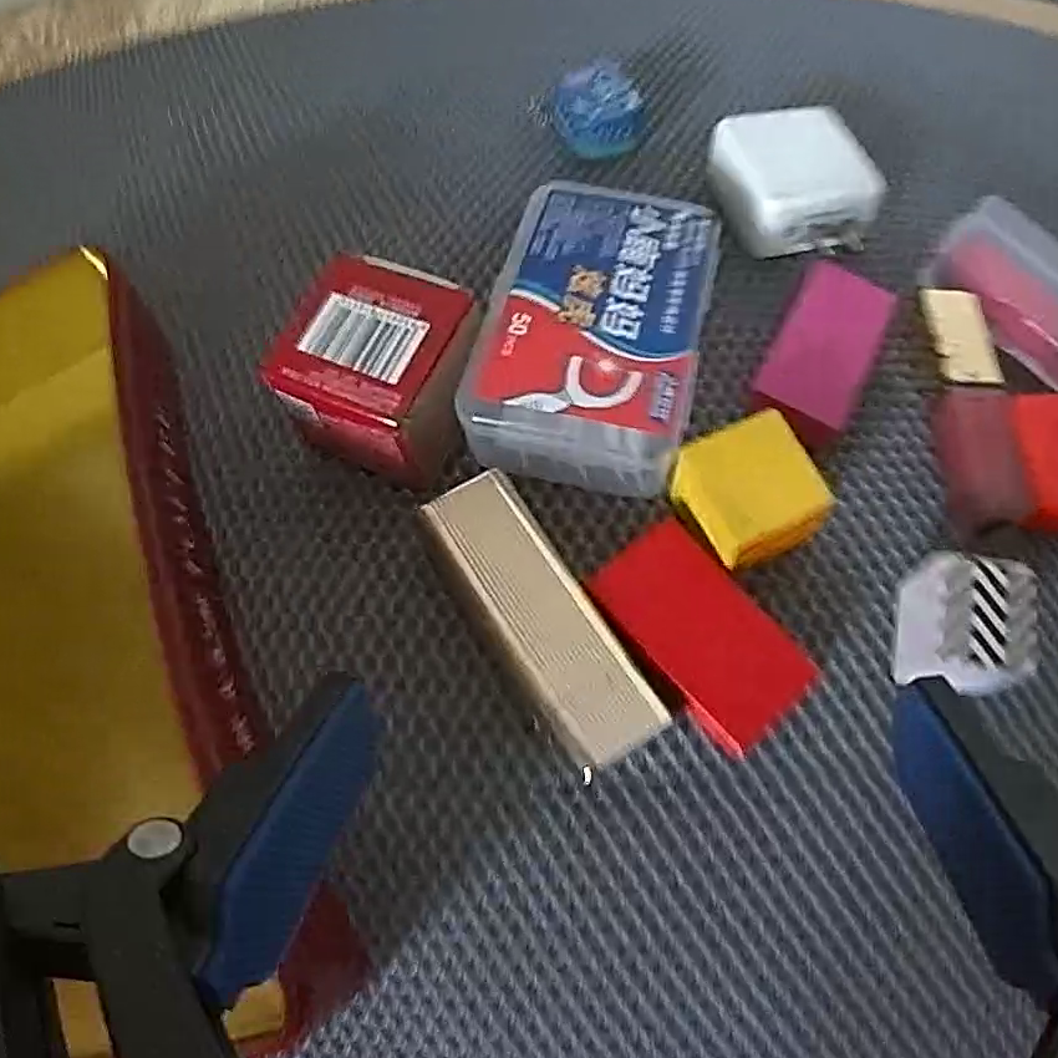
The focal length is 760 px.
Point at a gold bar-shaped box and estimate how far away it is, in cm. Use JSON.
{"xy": [542, 617], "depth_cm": 17.7}
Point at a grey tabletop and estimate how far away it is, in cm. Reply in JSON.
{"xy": [520, 914], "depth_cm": 16.0}
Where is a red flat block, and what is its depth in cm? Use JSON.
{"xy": [703, 634], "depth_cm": 17.9}
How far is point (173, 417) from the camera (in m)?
0.207
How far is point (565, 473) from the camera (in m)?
0.207
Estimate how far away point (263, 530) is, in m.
0.203
